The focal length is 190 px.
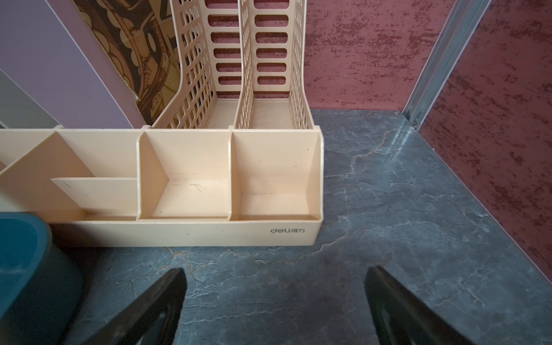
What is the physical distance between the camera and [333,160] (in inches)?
11.69

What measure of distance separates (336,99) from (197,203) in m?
0.364

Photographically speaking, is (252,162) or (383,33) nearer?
(252,162)

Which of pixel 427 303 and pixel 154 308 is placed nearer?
pixel 154 308

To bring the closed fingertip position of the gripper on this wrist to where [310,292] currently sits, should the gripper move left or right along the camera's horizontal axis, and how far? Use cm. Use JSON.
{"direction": "right", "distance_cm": 3.3}

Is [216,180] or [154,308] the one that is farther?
[216,180]

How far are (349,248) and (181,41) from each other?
31.7 centimetres

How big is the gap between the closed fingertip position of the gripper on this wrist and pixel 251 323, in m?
0.094

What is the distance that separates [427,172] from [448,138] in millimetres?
143

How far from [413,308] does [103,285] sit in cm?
23.6

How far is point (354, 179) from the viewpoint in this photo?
0.269m

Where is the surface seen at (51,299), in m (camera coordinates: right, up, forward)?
(-0.155, -0.085, 0.136)

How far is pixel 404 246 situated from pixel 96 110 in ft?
1.104

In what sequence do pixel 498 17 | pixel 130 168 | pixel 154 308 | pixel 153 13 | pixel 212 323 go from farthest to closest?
1. pixel 498 17
2. pixel 153 13
3. pixel 130 168
4. pixel 212 323
5. pixel 154 308

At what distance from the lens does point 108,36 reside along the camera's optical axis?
176 mm

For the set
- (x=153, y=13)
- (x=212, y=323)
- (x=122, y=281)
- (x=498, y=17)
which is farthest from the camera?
(x=498, y=17)

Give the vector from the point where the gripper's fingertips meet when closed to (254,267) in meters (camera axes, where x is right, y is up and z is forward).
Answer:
(-0.018, -0.038, 0.094)

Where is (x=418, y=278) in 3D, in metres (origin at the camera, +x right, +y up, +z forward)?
(0.138, -0.096, 0.182)

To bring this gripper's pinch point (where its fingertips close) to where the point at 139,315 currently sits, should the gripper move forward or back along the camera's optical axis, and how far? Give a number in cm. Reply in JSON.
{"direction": "back", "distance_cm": 2.7}

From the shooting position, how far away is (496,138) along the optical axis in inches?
11.07

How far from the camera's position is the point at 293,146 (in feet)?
0.613

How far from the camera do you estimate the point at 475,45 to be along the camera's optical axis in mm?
312

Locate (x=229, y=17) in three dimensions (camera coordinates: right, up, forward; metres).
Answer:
(-0.076, 0.249, 0.340)

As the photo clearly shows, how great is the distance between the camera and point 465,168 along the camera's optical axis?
32.9 cm

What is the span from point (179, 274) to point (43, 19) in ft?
0.643

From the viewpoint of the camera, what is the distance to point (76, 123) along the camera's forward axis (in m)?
0.195

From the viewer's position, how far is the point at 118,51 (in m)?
0.187
